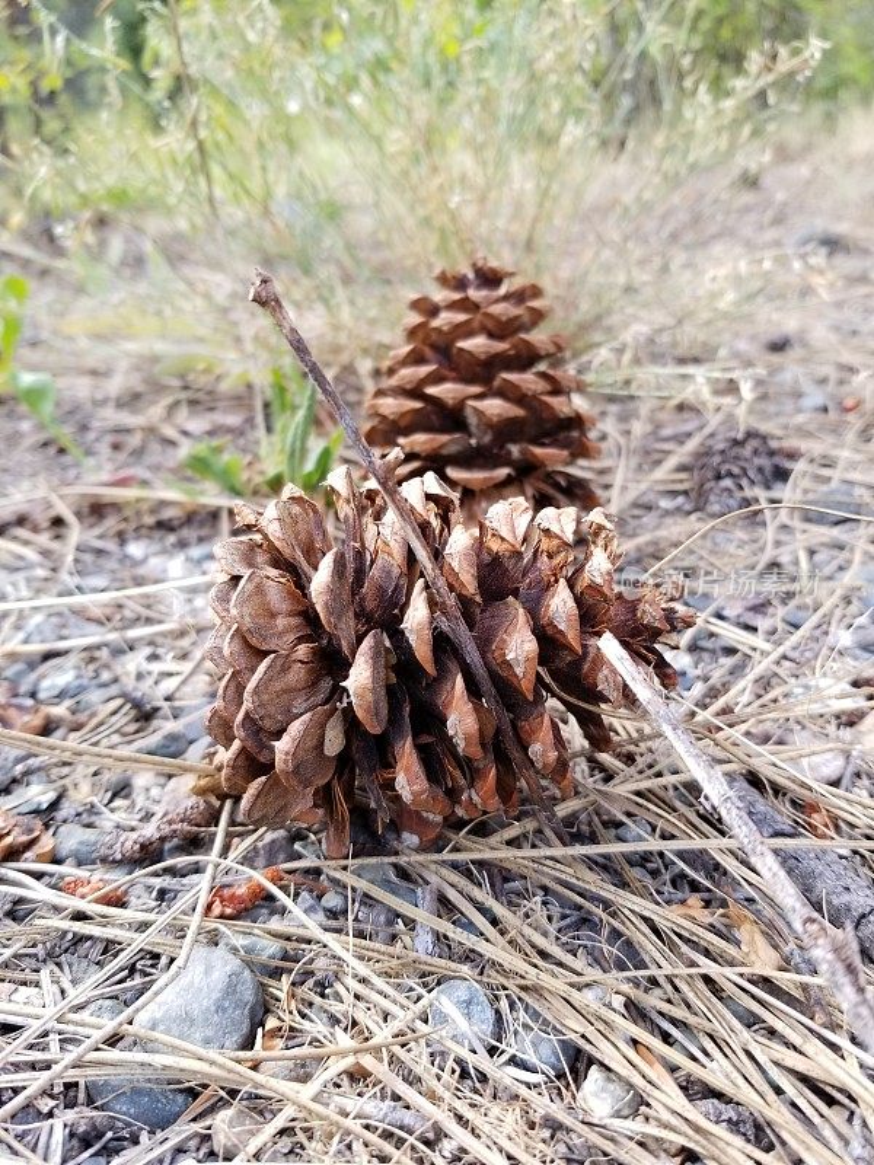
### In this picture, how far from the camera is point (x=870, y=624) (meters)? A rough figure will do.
Roughly 0.32 m.

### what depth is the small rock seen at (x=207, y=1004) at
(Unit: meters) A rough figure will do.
Roughly 0.23 m.

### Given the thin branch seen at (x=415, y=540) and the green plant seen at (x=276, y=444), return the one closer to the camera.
The thin branch.

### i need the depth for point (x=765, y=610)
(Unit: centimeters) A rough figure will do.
Roughly 34 cm.

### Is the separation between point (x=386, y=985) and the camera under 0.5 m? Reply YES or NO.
YES.

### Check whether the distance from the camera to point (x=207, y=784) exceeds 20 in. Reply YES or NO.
NO.

